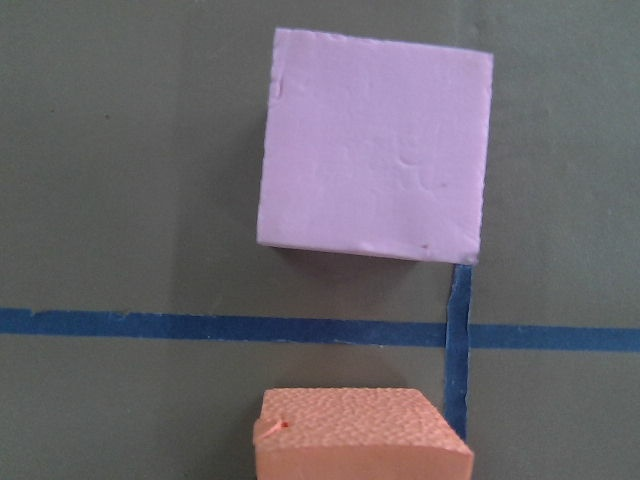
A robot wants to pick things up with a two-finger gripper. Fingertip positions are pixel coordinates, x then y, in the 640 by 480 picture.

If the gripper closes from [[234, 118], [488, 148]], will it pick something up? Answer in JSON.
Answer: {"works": true}

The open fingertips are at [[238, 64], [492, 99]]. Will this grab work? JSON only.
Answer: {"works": true}

